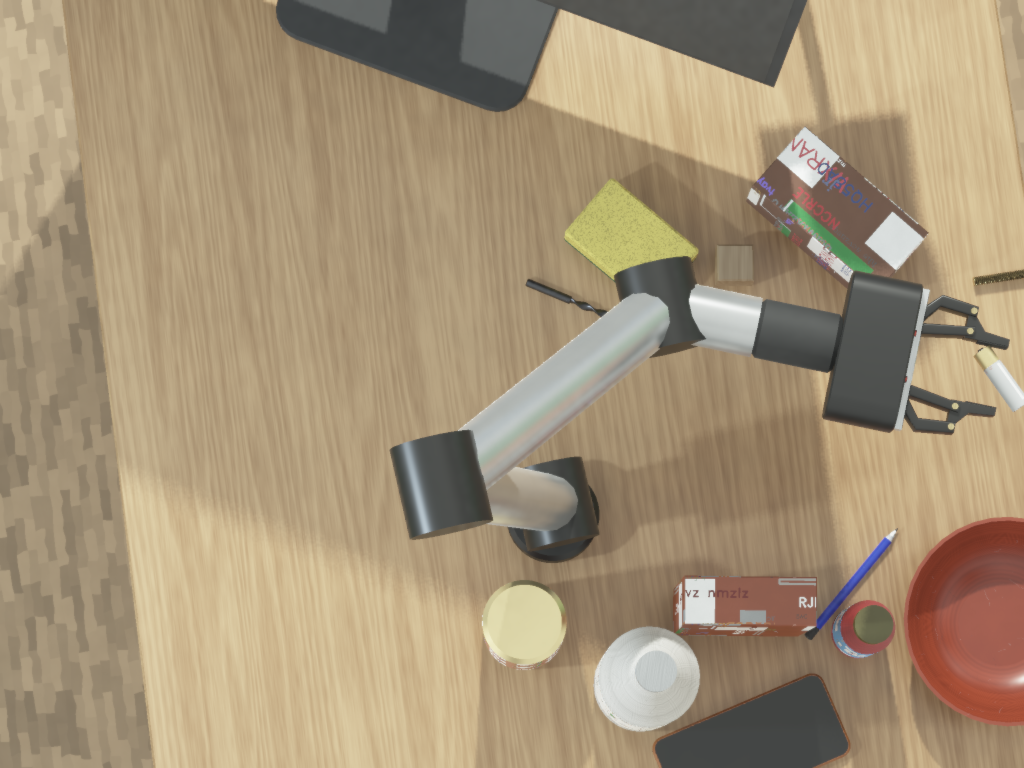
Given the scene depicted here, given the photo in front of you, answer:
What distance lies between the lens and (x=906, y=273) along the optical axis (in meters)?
2.91

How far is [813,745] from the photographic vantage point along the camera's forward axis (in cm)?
285.5

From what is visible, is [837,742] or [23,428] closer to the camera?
[837,742]

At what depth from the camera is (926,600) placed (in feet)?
9.37

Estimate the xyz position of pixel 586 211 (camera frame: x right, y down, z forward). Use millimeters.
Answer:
(61, -141, 2880)

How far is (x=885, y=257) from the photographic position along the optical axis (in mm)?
2833

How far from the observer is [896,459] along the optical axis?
2.89m

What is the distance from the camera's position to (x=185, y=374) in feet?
9.51

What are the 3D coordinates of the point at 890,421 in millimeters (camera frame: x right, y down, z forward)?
(271, 27, 2534)

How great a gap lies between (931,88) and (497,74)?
360 millimetres

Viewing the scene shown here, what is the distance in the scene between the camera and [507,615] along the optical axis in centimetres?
275.3

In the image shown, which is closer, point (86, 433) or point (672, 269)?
point (672, 269)

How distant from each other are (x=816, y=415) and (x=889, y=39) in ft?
1.05

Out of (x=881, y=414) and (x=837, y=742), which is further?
(x=837, y=742)

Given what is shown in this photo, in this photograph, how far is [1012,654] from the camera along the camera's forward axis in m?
2.87

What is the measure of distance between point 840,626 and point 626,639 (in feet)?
0.69

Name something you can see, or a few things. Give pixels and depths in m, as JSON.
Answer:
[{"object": "battery", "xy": [1000, 377], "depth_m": 2.549}]

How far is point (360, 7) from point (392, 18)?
2.8 cm
